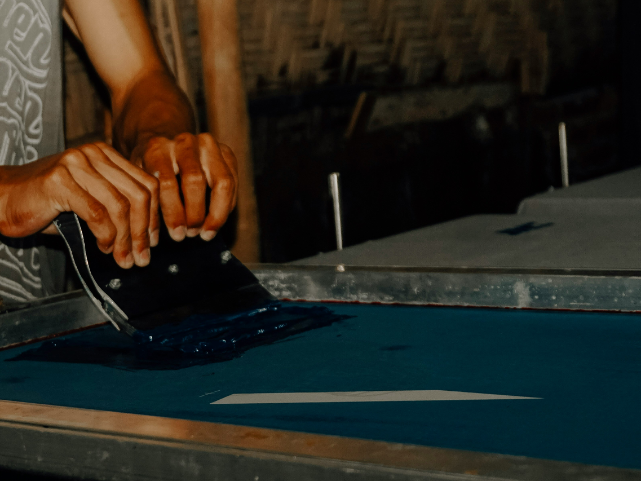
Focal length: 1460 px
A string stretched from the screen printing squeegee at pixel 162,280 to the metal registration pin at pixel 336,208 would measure 55.2 cm.
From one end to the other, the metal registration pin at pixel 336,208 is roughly 7.6 cm.
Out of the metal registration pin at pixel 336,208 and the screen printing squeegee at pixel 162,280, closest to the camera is the screen printing squeegee.
